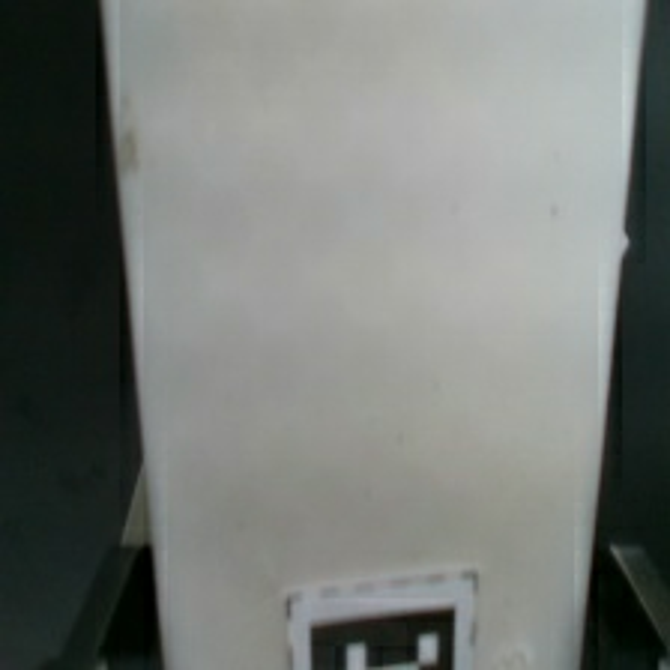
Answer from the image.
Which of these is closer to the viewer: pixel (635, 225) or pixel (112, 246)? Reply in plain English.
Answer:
Looks like pixel (112, 246).
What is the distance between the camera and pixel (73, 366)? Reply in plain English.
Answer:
Its depth is about 22.0 centimetres.
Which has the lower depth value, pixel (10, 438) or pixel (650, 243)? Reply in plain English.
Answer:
Pixel (10, 438), by the look of it.
